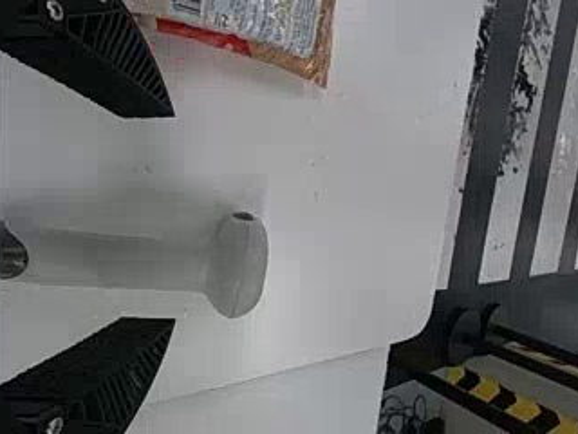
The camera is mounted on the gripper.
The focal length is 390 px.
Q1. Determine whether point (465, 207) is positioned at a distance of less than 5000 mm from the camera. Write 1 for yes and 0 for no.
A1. 1

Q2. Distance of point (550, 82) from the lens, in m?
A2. Somewhere near 2.311 m.

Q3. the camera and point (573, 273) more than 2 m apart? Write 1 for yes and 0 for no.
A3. 1

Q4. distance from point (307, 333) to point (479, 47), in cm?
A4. roughly 189.5 cm

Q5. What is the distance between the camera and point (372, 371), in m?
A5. It's about 0.526 m away.

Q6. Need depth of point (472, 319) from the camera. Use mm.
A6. 2100 mm, roughly.

